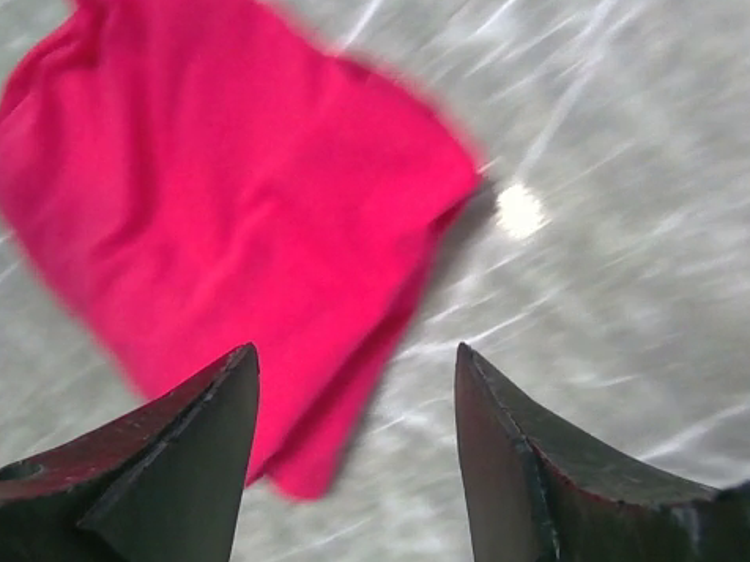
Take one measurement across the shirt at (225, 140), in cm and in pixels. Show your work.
Real span ~ 17.4 cm
Endpoints: (93, 331), (300, 34)
Apparent span = sqrt((300 - 93)**2 + (331 - 34)**2) = 362 px
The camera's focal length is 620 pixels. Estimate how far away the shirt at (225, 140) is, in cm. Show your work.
Depth = focal length * real span / apparent span = 620 * 17.4 / 362 = 29.8 cm
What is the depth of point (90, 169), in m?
0.315
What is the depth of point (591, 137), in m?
0.268
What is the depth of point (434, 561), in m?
0.285
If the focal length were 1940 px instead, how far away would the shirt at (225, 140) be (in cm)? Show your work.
Depth = focal length * real span / apparent span = 1940 * 17.4 / 362 = 93.2 cm
